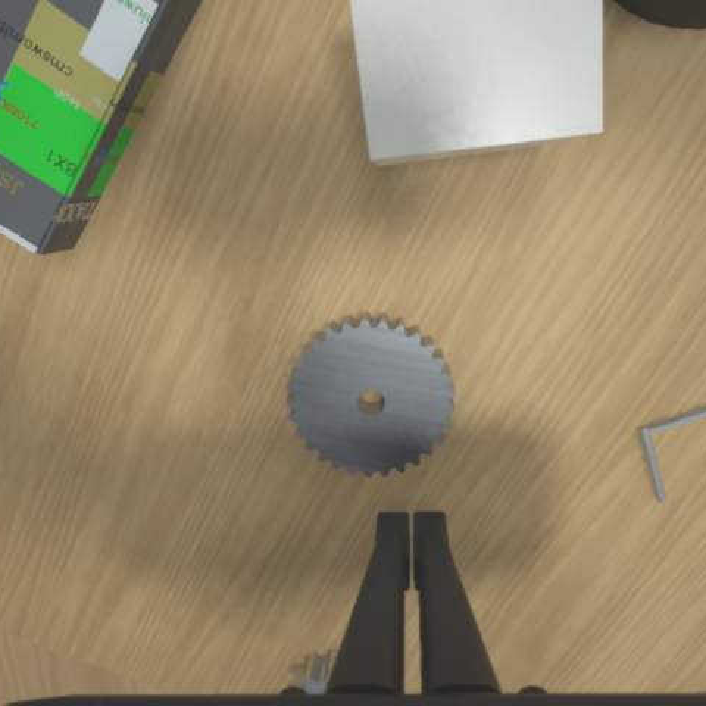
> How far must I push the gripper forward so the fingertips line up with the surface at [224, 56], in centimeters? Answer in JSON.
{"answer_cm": 1.8}
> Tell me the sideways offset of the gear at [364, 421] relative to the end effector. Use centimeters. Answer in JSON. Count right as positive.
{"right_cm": -1.4}
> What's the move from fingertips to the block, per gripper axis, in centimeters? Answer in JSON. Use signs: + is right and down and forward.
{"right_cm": 1.1, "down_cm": -11.0, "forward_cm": -2.5}
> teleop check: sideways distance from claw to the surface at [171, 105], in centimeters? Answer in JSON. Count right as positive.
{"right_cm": -6.2}
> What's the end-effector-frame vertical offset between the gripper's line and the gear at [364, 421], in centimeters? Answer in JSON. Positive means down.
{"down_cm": -2.7}
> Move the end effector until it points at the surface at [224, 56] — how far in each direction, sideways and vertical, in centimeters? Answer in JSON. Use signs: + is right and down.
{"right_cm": -4.7, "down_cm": -12.3}
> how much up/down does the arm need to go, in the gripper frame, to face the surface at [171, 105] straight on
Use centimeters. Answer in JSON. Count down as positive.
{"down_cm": -11.2}
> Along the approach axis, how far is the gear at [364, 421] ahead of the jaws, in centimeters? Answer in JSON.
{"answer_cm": 1.1}
